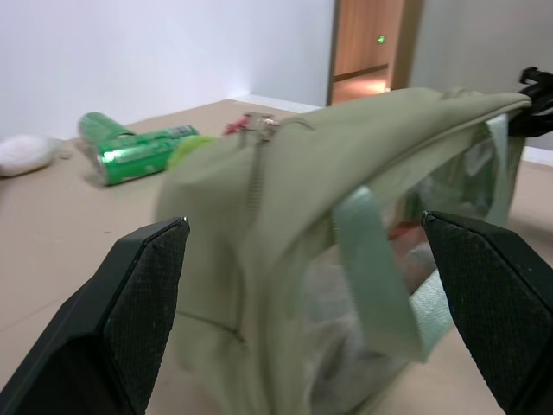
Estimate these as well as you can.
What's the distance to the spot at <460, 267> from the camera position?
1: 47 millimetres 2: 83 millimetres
2

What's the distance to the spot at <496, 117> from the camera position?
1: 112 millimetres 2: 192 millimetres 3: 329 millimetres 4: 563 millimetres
2

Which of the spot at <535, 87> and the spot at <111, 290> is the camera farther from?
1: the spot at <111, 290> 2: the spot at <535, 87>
2

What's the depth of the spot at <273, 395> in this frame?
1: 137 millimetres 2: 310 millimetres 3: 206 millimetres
1

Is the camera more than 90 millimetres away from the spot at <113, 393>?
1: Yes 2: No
2

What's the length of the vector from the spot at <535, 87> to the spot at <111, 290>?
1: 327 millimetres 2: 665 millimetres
1

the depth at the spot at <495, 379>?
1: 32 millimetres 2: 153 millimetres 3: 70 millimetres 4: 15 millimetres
3

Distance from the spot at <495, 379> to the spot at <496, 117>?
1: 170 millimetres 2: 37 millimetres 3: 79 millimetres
1

